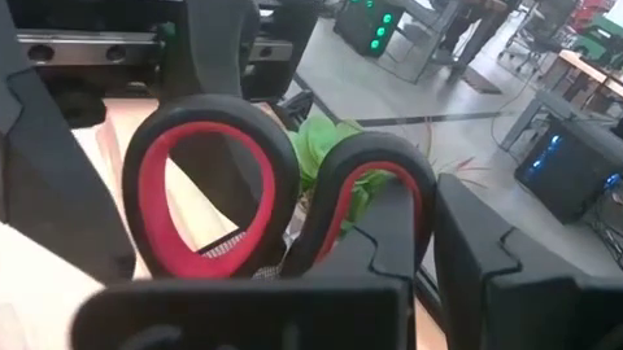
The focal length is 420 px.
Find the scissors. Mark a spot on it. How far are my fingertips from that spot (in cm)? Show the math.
Where the fingertips would meet: at (415, 202), depth ≈ 10.9 cm
Scissors: at (195, 114), depth ≈ 9.8 cm
Forward = object depth - fingertip depth = 9.8 - 10.9 = -1.1 cm
Right of the fingertips ≈ -5.2 cm
Down from the fingertips ≈ -2.2 cm
Distance = √(forward² + right² + down²) = √((-1.1)² + (-5.2)² + (-2.2)²) = 5.8 cm
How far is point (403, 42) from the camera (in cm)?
397.3
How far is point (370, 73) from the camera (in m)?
3.440
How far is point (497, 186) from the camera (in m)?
2.771
